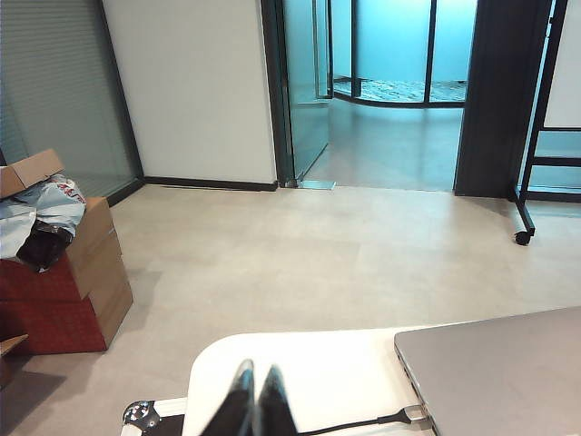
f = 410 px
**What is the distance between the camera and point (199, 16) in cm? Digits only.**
225

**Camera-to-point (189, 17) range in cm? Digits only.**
227

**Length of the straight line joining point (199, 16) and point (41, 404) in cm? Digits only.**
196

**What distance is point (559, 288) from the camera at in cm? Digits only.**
157

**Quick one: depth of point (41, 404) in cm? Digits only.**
124

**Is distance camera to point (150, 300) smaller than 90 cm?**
no

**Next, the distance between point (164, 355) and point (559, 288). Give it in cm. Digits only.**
146

